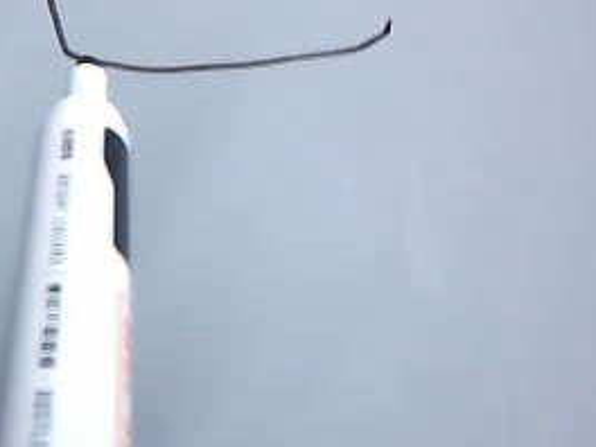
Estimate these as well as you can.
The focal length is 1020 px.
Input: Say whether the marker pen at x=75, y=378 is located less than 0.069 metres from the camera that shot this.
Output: No
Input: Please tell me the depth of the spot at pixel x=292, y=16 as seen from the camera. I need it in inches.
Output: Close to 13.2 inches.
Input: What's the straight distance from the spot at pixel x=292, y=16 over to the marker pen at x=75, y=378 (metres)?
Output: Approximately 0.242 metres.
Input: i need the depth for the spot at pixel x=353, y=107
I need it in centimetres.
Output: 35.3 centimetres from the camera.
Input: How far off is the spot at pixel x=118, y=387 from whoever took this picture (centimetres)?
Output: It's 11.4 centimetres away.
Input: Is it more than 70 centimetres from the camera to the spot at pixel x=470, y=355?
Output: No
